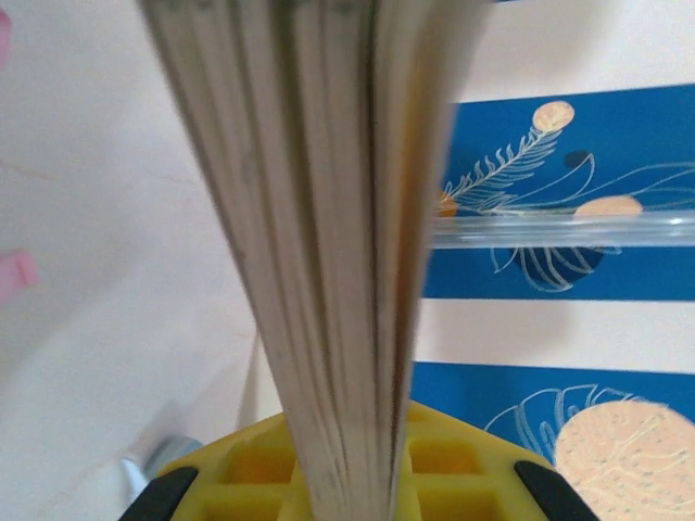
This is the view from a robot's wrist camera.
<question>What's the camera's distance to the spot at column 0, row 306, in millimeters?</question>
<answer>285 mm, roughly.</answer>
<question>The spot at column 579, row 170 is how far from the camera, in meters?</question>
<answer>The camera is 0.613 m from the spot at column 579, row 170.</answer>
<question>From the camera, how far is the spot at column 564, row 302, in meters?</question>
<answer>That's 0.681 m.</answer>
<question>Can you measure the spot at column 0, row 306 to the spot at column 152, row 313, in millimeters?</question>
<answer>About 157 mm apart.</answer>
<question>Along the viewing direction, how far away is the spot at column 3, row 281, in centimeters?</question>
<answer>Estimated at 28.7 cm.</answer>
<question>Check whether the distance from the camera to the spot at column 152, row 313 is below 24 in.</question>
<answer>Yes.</answer>
